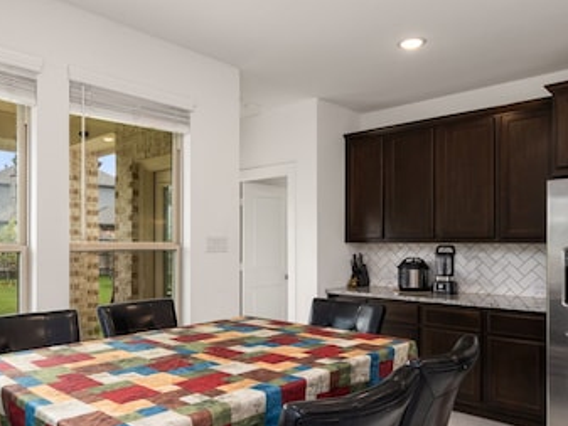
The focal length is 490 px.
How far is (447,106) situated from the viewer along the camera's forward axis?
187 inches

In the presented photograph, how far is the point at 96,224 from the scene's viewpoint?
309 cm

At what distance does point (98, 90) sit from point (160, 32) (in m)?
0.60

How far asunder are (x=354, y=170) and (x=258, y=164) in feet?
3.31

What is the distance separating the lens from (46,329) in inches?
88.4

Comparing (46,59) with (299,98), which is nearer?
(46,59)

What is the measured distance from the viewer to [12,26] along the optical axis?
2.66m

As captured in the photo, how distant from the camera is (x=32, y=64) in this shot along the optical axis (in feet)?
8.88

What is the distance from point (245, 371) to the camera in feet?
5.49

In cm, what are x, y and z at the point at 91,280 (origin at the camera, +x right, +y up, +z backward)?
(-123, -44, -304)

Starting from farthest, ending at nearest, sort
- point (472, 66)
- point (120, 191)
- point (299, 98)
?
point (299, 98), point (472, 66), point (120, 191)

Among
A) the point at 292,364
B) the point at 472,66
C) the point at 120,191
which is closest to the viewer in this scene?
the point at 292,364

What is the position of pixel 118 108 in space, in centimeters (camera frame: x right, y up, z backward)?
(-106, 66, -314)

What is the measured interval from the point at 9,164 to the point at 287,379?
2.11 meters

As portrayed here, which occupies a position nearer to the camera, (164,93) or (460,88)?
(164,93)

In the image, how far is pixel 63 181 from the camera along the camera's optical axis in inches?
111

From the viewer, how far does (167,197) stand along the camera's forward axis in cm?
356

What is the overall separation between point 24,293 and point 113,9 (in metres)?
1.76

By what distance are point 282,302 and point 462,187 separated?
2384 millimetres

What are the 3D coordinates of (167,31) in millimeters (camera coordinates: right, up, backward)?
(-775, 1186, -3288)

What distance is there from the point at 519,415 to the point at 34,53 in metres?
4.01

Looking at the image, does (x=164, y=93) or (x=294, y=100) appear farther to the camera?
(x=294, y=100)

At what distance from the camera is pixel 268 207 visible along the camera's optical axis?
556cm
